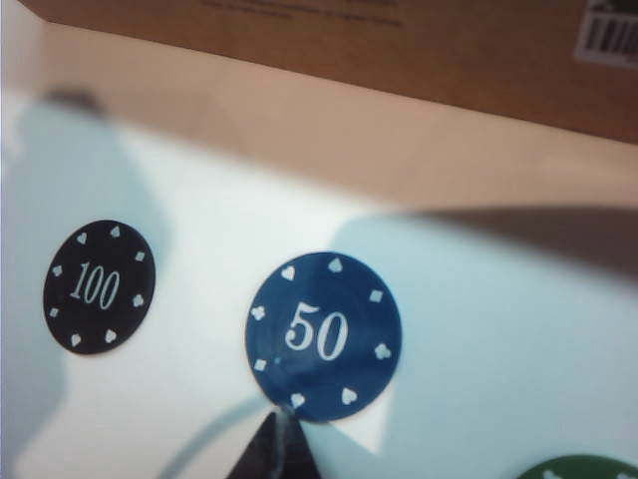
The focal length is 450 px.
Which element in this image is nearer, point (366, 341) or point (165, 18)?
point (366, 341)

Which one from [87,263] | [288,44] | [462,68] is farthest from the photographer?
[87,263]

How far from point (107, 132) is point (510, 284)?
0.128 m

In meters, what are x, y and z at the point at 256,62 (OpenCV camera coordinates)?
(-0.020, -0.051, 0.132)

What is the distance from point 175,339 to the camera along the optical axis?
123 mm

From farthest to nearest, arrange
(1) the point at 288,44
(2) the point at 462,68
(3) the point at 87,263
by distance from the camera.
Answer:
1. (3) the point at 87,263
2. (1) the point at 288,44
3. (2) the point at 462,68

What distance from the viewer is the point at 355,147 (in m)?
0.117

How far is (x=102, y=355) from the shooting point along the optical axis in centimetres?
13.0

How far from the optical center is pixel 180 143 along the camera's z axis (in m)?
0.136

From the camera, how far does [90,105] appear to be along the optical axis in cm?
15.2

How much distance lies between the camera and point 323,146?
0.395 feet

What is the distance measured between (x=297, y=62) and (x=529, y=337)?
8.9 cm

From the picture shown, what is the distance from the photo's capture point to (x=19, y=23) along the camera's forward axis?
173mm

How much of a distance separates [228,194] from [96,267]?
4.7cm

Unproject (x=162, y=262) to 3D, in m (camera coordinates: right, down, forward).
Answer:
(-0.046, 0.007, 0.130)

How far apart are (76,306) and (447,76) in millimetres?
120

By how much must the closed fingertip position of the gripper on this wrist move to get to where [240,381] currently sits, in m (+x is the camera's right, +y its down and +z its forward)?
(-0.012, -0.001, 0.019)

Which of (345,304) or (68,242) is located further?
(68,242)

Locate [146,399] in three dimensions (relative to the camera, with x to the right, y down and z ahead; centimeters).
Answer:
(-4.8, 4.3, 12.3)

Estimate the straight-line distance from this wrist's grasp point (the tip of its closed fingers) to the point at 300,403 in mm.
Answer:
12

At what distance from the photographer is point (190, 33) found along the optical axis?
13.1cm

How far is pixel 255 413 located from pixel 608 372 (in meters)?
0.078

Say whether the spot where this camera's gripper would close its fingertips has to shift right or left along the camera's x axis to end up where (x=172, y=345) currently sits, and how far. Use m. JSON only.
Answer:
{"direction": "left", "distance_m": 0.032}

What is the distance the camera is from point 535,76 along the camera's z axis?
3.47 inches

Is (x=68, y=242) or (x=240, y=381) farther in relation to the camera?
(x=68, y=242)

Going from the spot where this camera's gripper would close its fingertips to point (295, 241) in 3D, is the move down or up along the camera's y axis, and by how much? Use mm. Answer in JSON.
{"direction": "up", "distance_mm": 36}

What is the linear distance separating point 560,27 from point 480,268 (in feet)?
0.163
